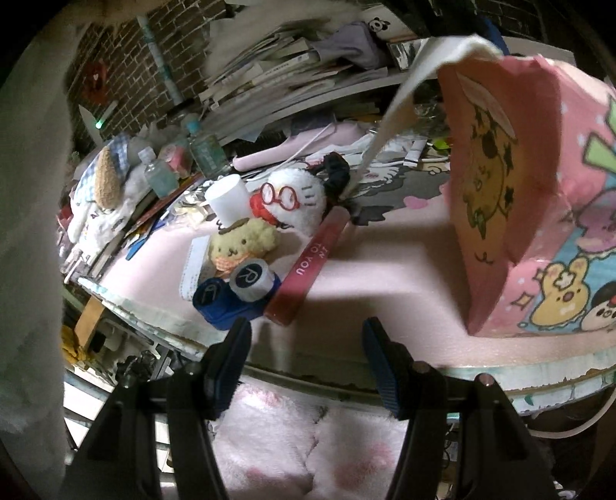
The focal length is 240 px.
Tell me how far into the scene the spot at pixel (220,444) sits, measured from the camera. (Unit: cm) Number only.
24.0
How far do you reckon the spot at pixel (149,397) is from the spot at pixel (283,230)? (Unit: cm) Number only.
17.6
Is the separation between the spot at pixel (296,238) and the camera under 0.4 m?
yes
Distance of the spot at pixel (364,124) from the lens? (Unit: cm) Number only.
28.3
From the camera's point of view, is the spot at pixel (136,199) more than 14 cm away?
yes
